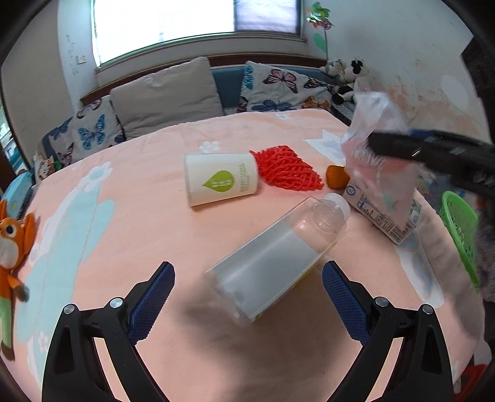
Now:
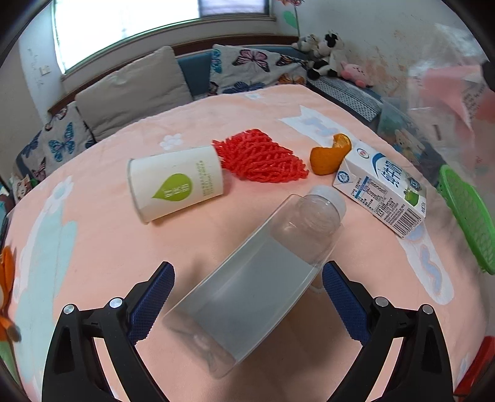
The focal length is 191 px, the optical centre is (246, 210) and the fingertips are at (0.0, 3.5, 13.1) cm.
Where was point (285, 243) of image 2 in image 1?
[300, 235]
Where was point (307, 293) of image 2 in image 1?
[315, 277]
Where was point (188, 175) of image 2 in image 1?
[232, 173]
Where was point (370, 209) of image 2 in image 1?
[371, 218]
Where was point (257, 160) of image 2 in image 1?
[285, 170]
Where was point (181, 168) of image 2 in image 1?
[227, 167]
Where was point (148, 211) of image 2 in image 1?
[196, 197]
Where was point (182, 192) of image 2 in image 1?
[225, 185]
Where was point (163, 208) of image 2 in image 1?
[208, 196]
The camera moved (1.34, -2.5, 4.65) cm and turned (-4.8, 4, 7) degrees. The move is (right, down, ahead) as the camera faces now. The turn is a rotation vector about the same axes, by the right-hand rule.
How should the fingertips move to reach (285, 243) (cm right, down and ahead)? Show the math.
Same point in image 1: (300, 235)
Lens distortion: small
Corrected for the turn = (300, 235) rotated by (4.8, -4, -7) degrees = (287, 213)
Shift in y = 213 − 243 = -30 px
Pixels from centre = 213 − 210 = 3 px
Depth = (focal length × move down − pixels from centre × move ahead) ÷ shift = (191 × (-2.5) − 3 × 4.65) ÷ (-30) = (-477.5 − 13.95) ÷ (-30) = -491.45 ÷ (-30) = 16.4 cm
Right of the camera = (x − centre x) × depth ÷ focal length = (285 − 246) × 16.4 ÷ 191 = 3.3 cm
Down from the camera = (y − centre y) × depth ÷ focal length = (243 − 210) × 16.4 ÷ 191 = 2.8 cm
From the fingertips = (right, down, depth) − fingertips = (3.3, 2.8, 16.4) − (0.0, 3.5, 13.1) = (3.3, -0.7, 3.3) cm
Between the fingers? no
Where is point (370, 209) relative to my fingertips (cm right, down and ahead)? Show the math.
Same point in image 1: (371, 218)
Lens distortion: noticeable, but triangulation still works here
Corrected for the turn = (371, 218) rotated by (4.8, -4, -7) degrees = (352, 188)
Shift in y = 188 − 209 = -21 px
Pixels from centre = 188 − 210 = -22 px
Depth = (focal length × move down − pixels from centre × move ahead) ÷ shift = (191 × (-2.5) − (-22) × 4.65) ÷ (-21) = (-477.5 − (-102.3)) ÷ (-21) = -375.2 ÷ (-21) = 17.9 cm
Right of the camera ≈ 13.7 cm
Down from the camera ≈ -0.1 cm
From the fingertips = (right, down, depth) − fingertips = (13.7, -0.1, 17.9) − (0.0, 3.5, 13.1) = (13.7, -3.6, 4.8) cm
Between the fingers? no
